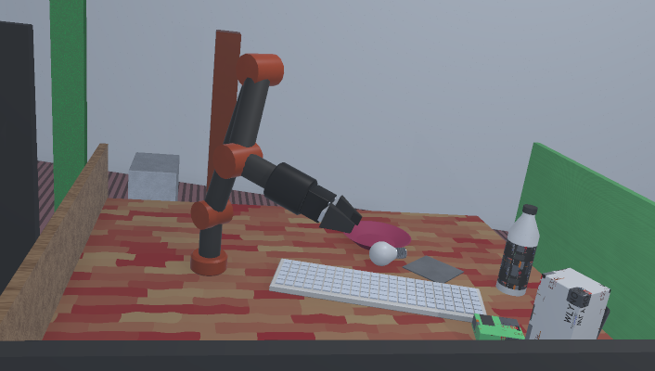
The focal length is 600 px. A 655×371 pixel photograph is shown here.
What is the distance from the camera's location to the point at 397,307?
117.1 centimetres

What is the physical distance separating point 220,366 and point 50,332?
2.122 ft

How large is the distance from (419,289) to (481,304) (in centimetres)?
12.8

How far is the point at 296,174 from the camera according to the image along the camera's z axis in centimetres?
97.1

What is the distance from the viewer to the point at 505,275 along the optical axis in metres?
1.299

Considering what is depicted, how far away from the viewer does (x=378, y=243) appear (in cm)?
134.9

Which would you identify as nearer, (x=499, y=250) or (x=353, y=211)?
(x=353, y=211)

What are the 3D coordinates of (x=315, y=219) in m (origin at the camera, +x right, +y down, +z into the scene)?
(-0.019, 0.055, 0.964)

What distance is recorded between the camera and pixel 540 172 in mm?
1694

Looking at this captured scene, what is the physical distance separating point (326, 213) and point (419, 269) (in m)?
0.495

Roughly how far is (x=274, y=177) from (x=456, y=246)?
2.368ft

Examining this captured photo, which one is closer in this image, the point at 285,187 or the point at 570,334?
the point at 570,334

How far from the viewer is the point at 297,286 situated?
1189 millimetres

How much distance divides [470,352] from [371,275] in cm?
78.4

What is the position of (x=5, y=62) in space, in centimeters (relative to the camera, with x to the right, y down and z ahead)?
(-117.8, -44.9, 220.3)

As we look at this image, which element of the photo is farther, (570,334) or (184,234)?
(184,234)

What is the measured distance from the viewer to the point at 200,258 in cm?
121.3

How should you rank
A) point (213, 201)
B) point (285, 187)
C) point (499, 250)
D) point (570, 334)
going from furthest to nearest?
point (499, 250) → point (213, 201) → point (285, 187) → point (570, 334)

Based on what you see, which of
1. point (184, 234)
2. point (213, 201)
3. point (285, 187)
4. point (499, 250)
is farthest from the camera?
point (499, 250)

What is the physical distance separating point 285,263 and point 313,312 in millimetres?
172

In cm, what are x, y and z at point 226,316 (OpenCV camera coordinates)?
(-18.2, 23.7, 108.2)

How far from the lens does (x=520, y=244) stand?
4.145 feet

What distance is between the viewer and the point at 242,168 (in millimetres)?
986
